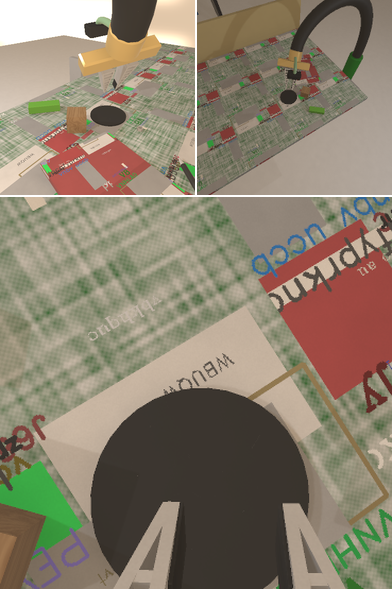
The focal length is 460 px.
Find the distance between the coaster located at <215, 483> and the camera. Close to 196 mm.
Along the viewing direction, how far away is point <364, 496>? About 207 mm from the camera.
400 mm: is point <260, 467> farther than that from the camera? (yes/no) no
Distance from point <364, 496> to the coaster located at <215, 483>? About 71 mm apart.
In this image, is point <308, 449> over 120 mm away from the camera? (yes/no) yes
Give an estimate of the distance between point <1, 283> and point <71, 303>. About 30 mm apart.
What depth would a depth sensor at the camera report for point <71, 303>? The depth is 203 mm.
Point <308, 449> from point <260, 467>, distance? approx 25 mm
